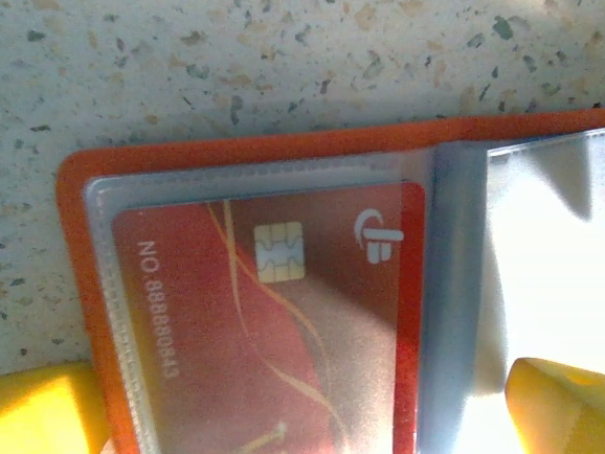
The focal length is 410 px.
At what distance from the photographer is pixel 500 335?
0.089 meters

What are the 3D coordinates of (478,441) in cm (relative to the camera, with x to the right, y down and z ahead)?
(4.3, 5.2, 9.8)

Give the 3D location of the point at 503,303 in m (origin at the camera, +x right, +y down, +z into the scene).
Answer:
(0.043, 0.016, 0.087)

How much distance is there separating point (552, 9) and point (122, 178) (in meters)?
0.088

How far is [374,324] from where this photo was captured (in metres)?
0.080

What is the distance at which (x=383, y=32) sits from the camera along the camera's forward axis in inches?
3.00

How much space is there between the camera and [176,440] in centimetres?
8.4

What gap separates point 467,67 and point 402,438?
0.265 feet

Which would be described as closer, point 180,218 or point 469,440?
point 180,218

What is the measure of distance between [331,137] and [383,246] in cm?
2.2

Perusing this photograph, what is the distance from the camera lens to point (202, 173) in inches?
2.78

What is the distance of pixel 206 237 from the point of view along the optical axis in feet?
0.234

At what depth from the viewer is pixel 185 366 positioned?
7.8cm

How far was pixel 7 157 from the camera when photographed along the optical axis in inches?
2.83

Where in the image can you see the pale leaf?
(551,250)

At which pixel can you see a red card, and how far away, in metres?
(268, 323), 0.077 metres

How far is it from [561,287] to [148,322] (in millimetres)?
88

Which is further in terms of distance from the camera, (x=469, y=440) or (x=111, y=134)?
(x=469, y=440)

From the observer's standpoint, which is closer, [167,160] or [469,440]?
[167,160]
